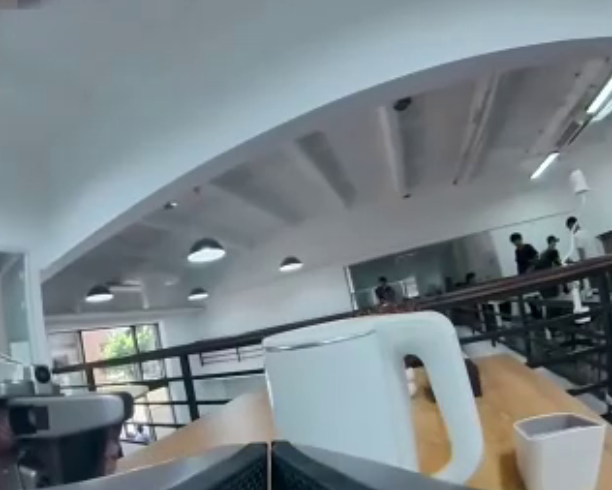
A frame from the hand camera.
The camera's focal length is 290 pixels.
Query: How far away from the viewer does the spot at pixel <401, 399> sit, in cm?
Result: about 22.8 centimeters
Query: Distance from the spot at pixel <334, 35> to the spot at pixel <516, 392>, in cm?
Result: about 207.4 centimeters
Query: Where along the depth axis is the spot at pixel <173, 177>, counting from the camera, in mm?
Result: about 2001 millimeters
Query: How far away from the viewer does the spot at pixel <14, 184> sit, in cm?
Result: about 255.5 centimeters
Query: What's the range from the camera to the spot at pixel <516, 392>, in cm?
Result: about 56.2 centimeters
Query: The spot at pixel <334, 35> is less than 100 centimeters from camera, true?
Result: no
